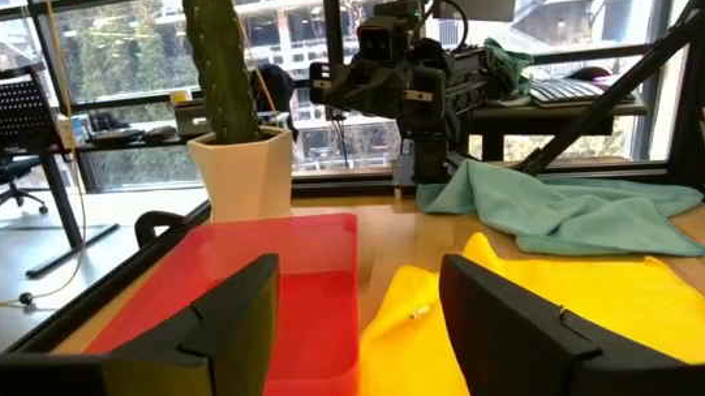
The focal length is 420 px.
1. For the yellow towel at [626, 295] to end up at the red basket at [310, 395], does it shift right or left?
left
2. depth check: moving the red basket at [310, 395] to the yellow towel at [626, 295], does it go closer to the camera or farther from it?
farther
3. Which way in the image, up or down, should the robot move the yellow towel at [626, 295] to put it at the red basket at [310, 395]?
down
